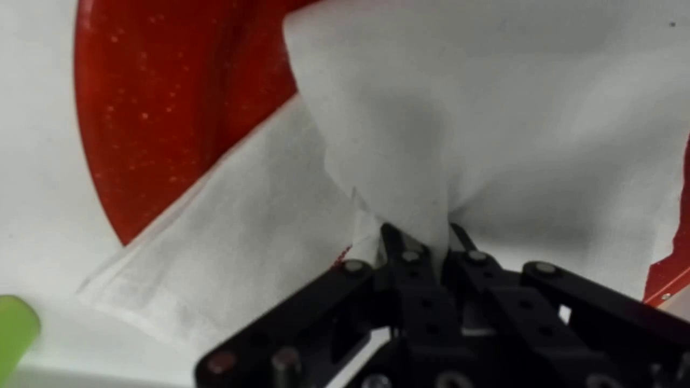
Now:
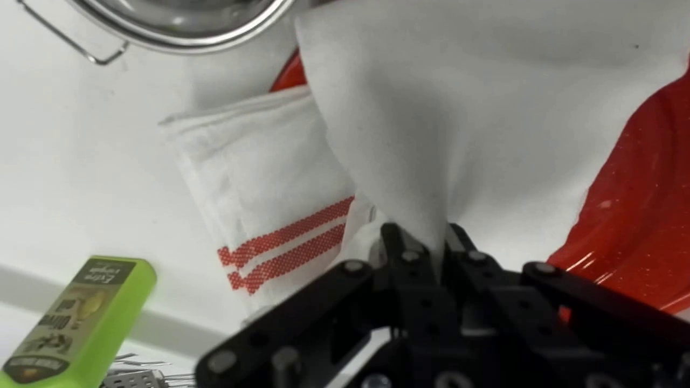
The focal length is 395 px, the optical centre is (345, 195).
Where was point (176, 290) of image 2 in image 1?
[77, 332]
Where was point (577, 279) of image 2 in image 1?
on the gripper
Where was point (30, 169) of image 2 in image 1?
out of view
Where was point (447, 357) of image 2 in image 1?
on the gripper
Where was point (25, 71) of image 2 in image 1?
out of view
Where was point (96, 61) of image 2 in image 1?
out of view
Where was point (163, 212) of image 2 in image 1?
[22, 220]
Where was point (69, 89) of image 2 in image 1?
out of view
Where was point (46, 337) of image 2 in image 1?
out of view
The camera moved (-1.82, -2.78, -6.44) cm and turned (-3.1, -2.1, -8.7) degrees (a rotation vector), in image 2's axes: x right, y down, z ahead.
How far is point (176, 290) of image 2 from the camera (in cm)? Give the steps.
Same point in image 1: (77, 332)
Lens distortion: small
With the camera's turn undone = (77, 332) rotated by (3.1, 2.1, 8.7) degrees = (86, 266)
Parallax in x = 86 - 176 = -90 px
Pixels from centre = 86 - 345 = -259 px
Depth = (focal length * move right - pixels from centre * move ahead) / parallax = (395 * (-1.82) - (-259) * (-6.44)) / (-90) = (-718.9 - 1667.96) / (-90) = -2386.86 / (-90) = 26.5 cm
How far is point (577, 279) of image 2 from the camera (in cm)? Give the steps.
Same point in image 1: it moves with the camera, so can't triangulate
Depth by eye ~ 11.8 cm
